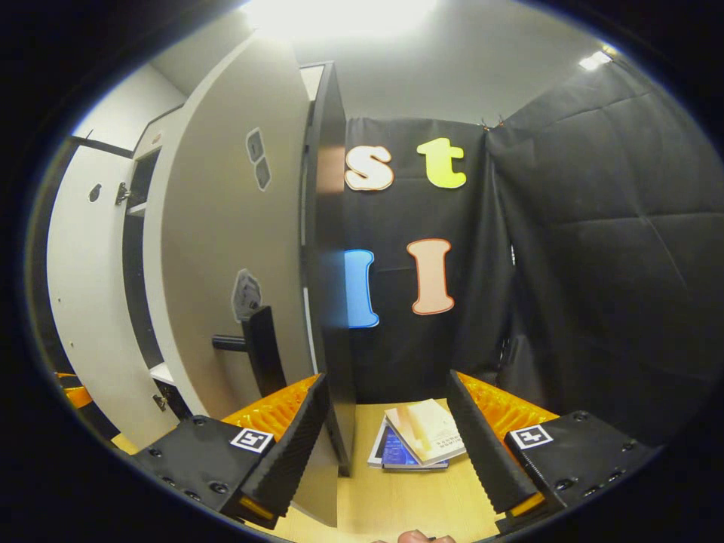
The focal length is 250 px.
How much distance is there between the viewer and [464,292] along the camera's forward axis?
86.5 cm

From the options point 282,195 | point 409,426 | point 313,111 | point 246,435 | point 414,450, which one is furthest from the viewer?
point 409,426

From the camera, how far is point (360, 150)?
2.809 ft

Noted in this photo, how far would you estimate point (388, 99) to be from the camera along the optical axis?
913 millimetres

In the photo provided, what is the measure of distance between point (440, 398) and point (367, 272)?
70.1cm

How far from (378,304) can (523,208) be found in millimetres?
653

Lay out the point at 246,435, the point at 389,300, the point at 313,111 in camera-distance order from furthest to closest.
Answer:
1. the point at 389,300
2. the point at 313,111
3. the point at 246,435

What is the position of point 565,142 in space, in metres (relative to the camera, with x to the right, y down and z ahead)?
(0.582, -0.450, 0.414)

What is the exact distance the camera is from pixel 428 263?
84.7 centimetres

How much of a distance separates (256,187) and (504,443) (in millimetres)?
268

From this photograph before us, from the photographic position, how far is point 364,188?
84.0 centimetres

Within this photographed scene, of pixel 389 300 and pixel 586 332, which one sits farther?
pixel 389 300

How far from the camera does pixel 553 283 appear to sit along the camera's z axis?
565 millimetres

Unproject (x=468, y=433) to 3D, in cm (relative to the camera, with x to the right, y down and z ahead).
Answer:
(4.9, 8.9, 8.3)

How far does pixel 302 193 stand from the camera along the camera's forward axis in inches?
12.47

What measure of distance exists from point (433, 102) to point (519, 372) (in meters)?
1.480

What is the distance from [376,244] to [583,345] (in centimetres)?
76.7

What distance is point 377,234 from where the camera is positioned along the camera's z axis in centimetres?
83.6

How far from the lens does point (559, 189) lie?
49.0 cm

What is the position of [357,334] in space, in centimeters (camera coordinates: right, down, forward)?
(-2.0, 24.9, 81.4)

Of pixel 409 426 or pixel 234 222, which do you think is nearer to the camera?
pixel 234 222

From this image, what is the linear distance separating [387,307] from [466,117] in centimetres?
113.1

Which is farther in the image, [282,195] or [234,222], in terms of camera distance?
[282,195]
